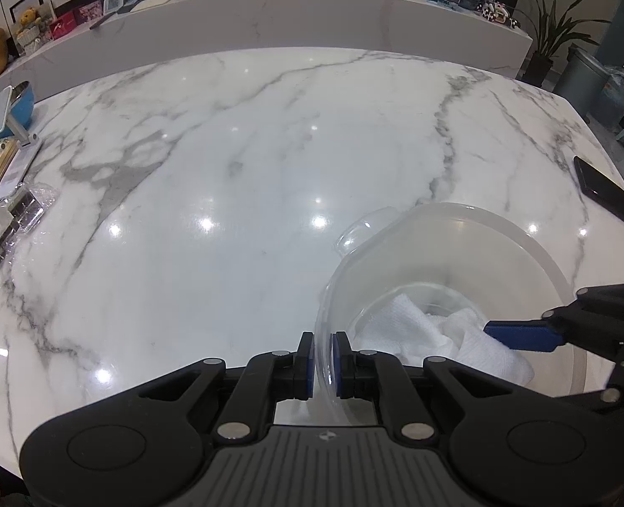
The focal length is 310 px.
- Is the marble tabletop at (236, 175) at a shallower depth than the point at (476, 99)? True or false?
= true
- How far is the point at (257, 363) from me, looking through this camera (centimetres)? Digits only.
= 9.9
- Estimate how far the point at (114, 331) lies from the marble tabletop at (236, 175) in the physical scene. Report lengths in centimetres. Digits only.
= 17.5
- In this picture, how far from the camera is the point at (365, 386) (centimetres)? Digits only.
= 9.4
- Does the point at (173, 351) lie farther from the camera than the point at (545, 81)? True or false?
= false
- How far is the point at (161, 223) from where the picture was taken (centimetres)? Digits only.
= 25.4
